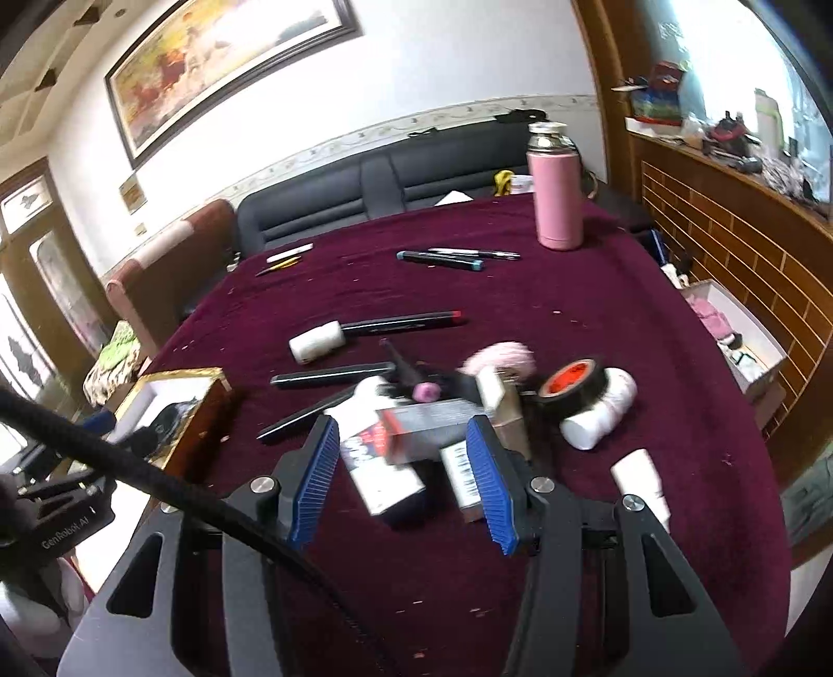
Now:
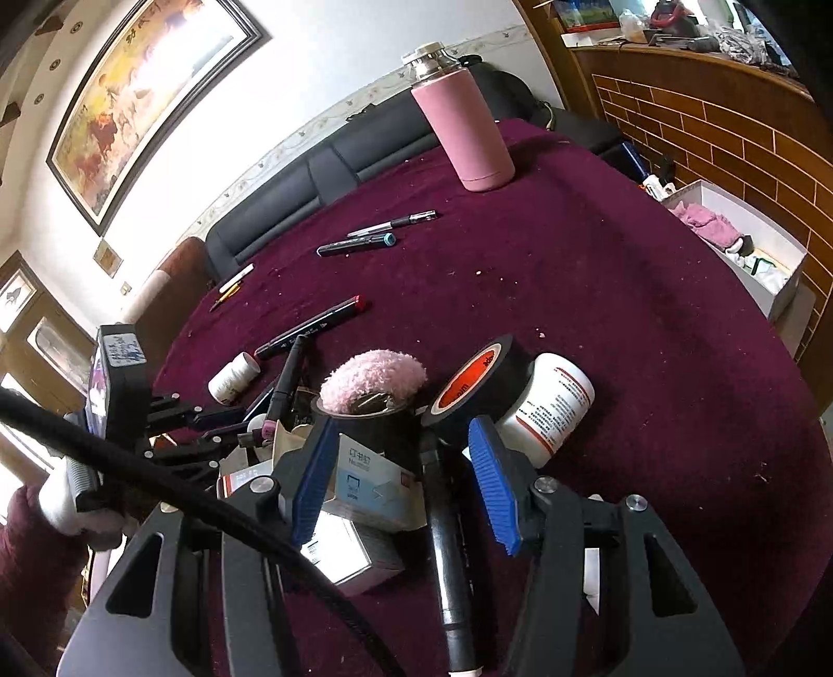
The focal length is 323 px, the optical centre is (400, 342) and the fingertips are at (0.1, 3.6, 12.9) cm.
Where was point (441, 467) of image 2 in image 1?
[543, 434]
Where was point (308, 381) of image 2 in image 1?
[425, 359]
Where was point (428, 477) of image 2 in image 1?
[534, 438]
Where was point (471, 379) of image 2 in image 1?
[573, 379]
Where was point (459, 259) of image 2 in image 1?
[541, 298]
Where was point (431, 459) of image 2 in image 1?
[537, 428]
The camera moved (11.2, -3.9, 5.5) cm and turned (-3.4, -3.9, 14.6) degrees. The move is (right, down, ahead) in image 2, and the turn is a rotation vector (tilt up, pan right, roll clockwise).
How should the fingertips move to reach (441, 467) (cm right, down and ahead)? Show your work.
Match in image 1: (543, 434)
Lens distortion: too large to triangulate
Estimated depth ~ 14.7 cm
Right of the camera ~ 2.0 cm
Down from the camera ~ 6.1 cm
From the fingertips = (right, down, depth) - fingertips = (2.0, 6.1, 14.7) - (0.1, 3.6, 12.9) = (1.9, 2.5, 1.8) cm
Between the fingers? no
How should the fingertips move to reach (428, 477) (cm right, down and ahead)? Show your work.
Match in image 1: (534, 438)
Lens distortion: too large to triangulate
Estimated depth ~ 14.5 cm
Right of the camera ~ 1.4 cm
Down from the camera ~ 6.5 cm
From the fingertips = (right, down, depth) - fingertips = (1.4, 6.5, 14.5) - (0.1, 3.6, 12.9) = (1.3, 2.9, 1.6) cm
Between the fingers? no
